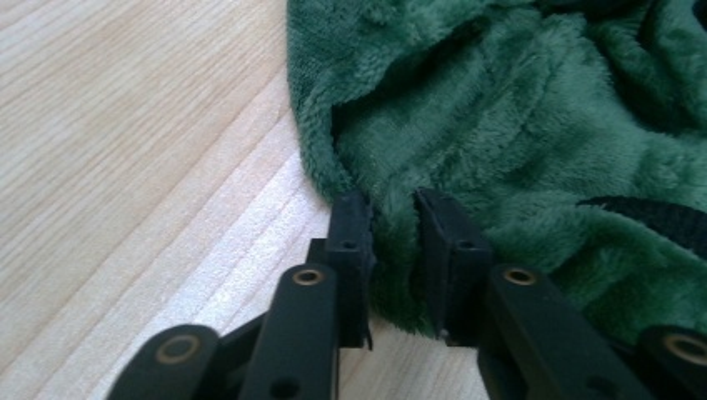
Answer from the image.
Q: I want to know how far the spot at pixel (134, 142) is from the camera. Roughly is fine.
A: 11 cm
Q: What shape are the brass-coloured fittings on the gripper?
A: Round rings
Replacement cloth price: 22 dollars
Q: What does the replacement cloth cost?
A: 22 dollars
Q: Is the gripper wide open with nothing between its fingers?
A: No, some fabric is between its fingers.
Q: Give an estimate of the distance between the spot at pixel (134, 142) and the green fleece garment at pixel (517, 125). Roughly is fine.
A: 11 cm
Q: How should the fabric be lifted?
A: Grip a fold firmly and lift slowly so the rest doesn't snag or slip.
